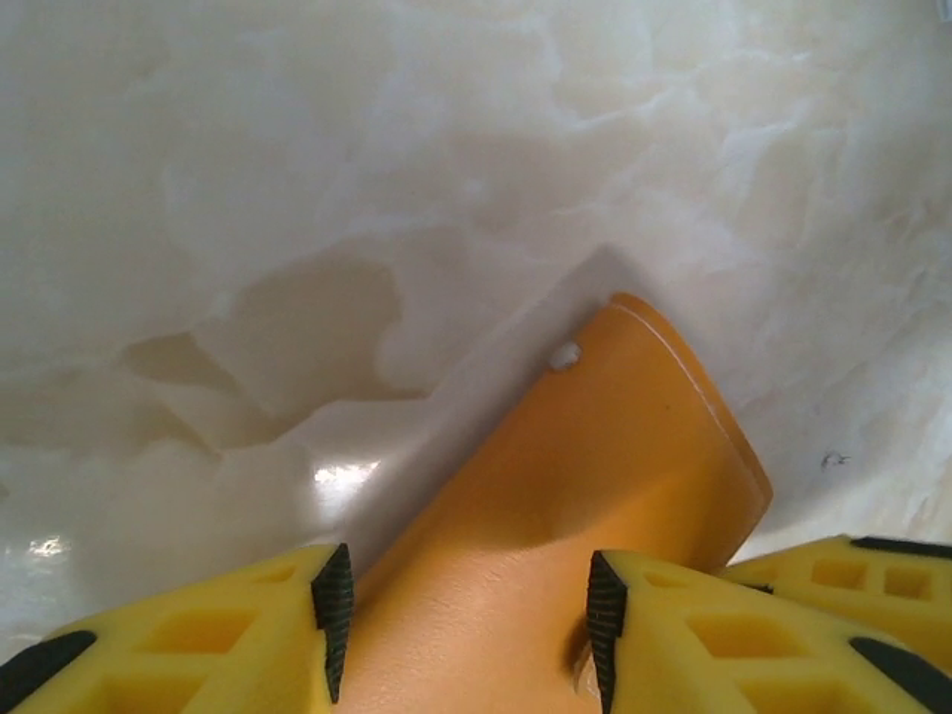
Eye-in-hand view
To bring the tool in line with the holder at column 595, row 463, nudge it right.
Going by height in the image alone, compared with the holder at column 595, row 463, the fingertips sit lower.
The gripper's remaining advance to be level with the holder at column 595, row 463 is 2 cm.
